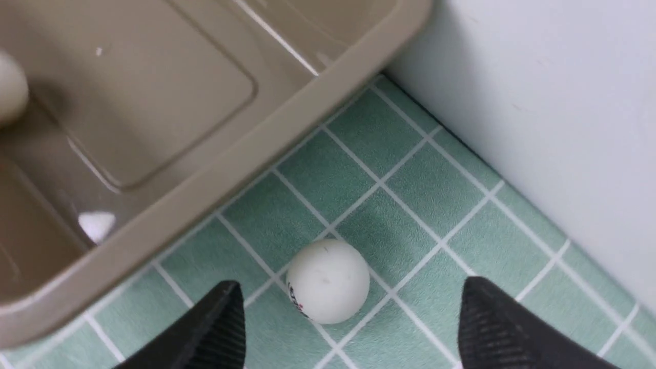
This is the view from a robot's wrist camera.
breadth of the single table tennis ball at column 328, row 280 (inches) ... 1.5
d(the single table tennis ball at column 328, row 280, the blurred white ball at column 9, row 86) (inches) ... 7.7
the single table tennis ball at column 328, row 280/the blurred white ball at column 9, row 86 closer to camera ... single table tennis ball
